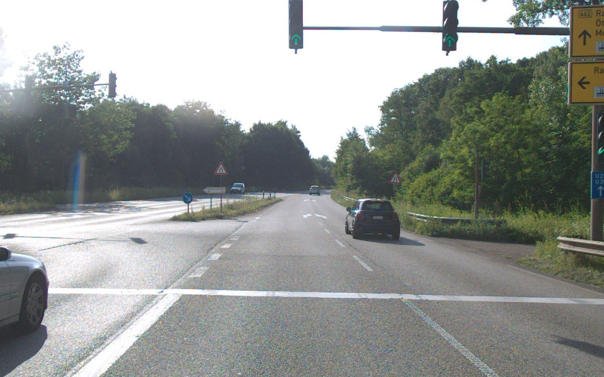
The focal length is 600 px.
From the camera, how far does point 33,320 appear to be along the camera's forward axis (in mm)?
6512

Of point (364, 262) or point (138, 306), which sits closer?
point (138, 306)

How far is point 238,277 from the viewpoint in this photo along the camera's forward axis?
11074 mm

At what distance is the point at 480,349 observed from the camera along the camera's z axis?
6090 mm

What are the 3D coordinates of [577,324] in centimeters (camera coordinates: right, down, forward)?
(347, 163, 754)

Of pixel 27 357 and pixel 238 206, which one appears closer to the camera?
pixel 27 357

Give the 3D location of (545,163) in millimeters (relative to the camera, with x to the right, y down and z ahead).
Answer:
(16952, -1683, 41877)

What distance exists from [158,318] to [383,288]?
404 cm

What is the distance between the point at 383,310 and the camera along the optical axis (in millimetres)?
8225

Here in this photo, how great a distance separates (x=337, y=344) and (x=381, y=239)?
1544 cm

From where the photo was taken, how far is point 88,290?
368 inches

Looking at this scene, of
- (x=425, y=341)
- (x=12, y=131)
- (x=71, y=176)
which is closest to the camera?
(x=425, y=341)

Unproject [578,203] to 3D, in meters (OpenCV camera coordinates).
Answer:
(14.87, 0.77, 32.33)

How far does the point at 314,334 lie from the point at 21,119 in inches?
2115

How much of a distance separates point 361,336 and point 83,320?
3.41 m

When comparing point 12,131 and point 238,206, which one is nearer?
point 238,206

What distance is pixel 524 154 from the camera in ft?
131

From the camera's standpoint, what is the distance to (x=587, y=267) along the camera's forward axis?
1310 cm

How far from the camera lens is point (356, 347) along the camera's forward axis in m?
6.12

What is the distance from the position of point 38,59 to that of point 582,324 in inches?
2195

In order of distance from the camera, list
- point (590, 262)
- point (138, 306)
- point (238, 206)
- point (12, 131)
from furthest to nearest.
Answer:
point (12, 131), point (238, 206), point (590, 262), point (138, 306)

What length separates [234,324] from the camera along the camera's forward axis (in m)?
7.13

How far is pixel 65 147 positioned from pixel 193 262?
48.7 meters
